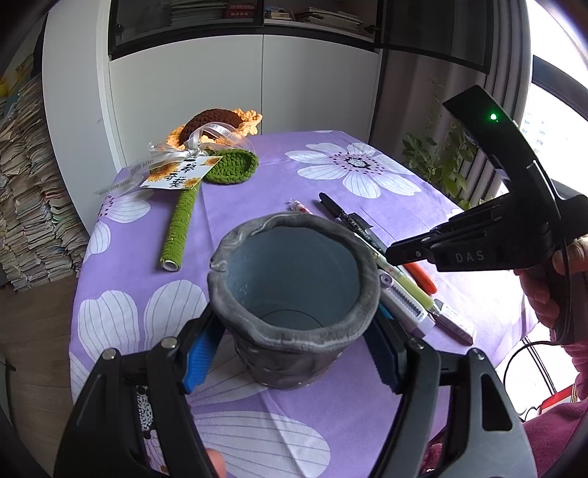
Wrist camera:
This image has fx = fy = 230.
The camera sees the spot at (340, 267) at a depth of 10.9 cm.
For the spot at (476, 333) versus the spot at (233, 424), the deeper object is the spot at (476, 333).
The spot at (258, 396) sits 12.7 cm from the camera.
Depth-wise, of the spot at (135, 132) and the spot at (139, 284), the nearer is the spot at (139, 284).
The z-distance from the camera to the spot at (475, 186) is 62.0 cm.
